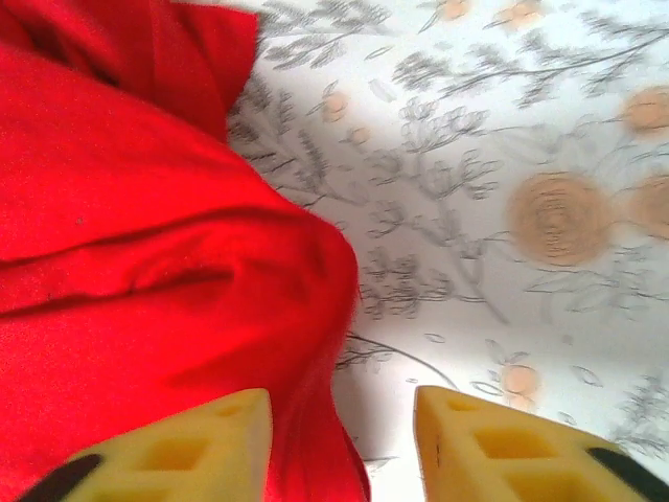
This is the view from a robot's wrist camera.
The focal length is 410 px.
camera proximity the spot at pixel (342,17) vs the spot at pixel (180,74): The spot at pixel (180,74)
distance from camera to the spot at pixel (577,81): 16.6 cm
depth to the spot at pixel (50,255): 16.0 cm
